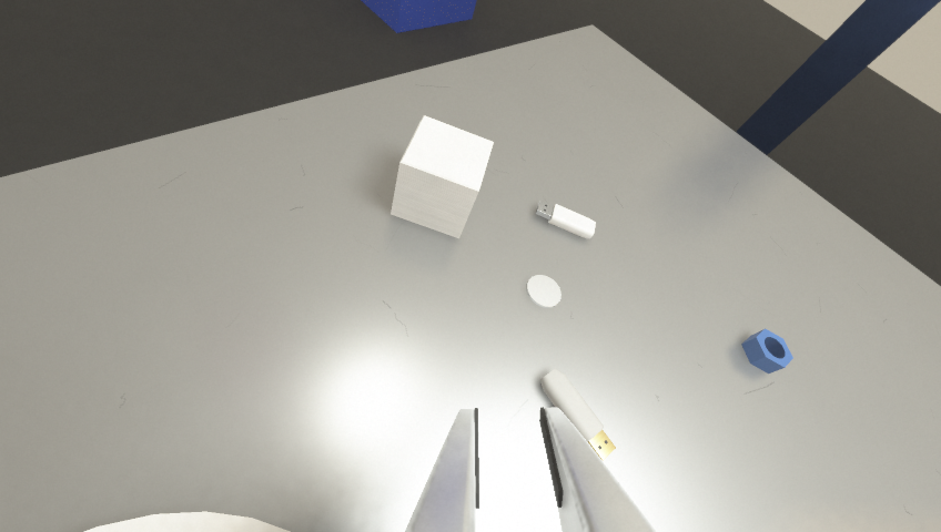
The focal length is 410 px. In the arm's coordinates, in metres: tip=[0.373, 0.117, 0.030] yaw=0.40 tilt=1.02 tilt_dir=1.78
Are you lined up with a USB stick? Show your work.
USB stick: at (577, 411)
Spot straight below the gripper: (443, 461)
Error right in the image ≈ 0.074 m
Error up in the image ≈ 0.025 m
Image right, in the arm's axes = (cos(yaw), sin(yaw)) = (cos(0.40), sin(0.40)) = (0.921, 0.389)
Image up, in the arm's axes = (-sin(yaw), cos(yaw)) = (-0.389, 0.921)
Move = error right * image right + error up * image up = 0.074 * (0.921, 0.389) + 0.025 * (-0.389, 0.921) = (0.058, 0.052) m
Target = tip + move = (0.373, 0.117) + (0.058, 0.052) = (0.431, 0.169) m
Length of the move = sqrt(0.058^2 + 0.052^2) = 0.078 m
Lined up (within 0.02 m)? 0.078 >= 0.02, so no
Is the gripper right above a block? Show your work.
Block: at (439, 176)
Spot straight below the gripper: (443, 461)
Error right in the image ≈ -0.017 m
Error up in the image ≈ 0.147 m
Image right, in the arm's axes = (cos(yaw), sin(yaw)) = (cos(0.40), sin(0.40)) = (0.921, 0.389)
Image up, in the arm's axes = (-sin(yaw), cos(yaw)) = (-0.389, 0.921)
Move = error right * image right + error up * image up = -0.017 * (0.921, 0.389) + 0.147 * (-0.389, 0.921) = (-0.073, 0.129) m
Target = tip + move = (0.373, 0.117) + (-0.073, 0.129) = (0.300, 0.246) m
Length of the move = sqrt((-0.073)^2 + 0.129^2) = 0.148 m
Lined up (within 0.02 m)? 0.148 >= 0.02, so no
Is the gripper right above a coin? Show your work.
Coin: at (544, 290)
Spot straight below the gripper: (443, 461)
Error right in the image ≈ 0.067 m
Error up in the image ≈ 0.107 m
Image right, in the arm's axes = (cos(yaw), sin(yaw)) = (cos(0.40), sin(0.40)) = (0.921, 0.389)
Image up, in the arm's axes = (-sin(yaw), cos(yaw)) = (-0.389, 0.921)
Move = error right * image right + error up * image up = 0.067 * (0.921, 0.389) + 0.107 * (-0.389, 0.921) = (0.020, 0.125) m
Target = tip + move = (0.373, 0.117) + (0.020, 0.125) = (0.393, 0.242) m
Length of the move = sqrt(0.020^2 + 0.125^2) = 0.127 m
Lined up (within 0.02 m)? 0.127 >= 0.02, so no
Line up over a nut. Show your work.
Nut: at (761, 355)
Spot straight below the gripper: (443, 461)
Error right in the image ≈ 0.225 m
Error up in the image ≈ 0.072 m
Image right, in the arm's axes = (cos(yaw), sin(yaw)) = (cos(0.40), sin(0.40)) = (0.921, 0.389)
Image up, in the arm's axes = (-sin(yaw), cos(yaw)) = (-0.389, 0.921)
Move = error right * image right + error up * image up = 0.225 * (0.921, 0.389) + 0.072 * (-0.389, 0.921) = (0.179, 0.154) m
Target = tip + move = (0.373, 0.117) + (0.179, 0.154) = (0.552, 0.271) m
Length of the move = sqrt(0.179^2 + 0.154^2) = 0.236 m
Lined up already (within 0.02 m)? 0.236 >= 0.02, so no
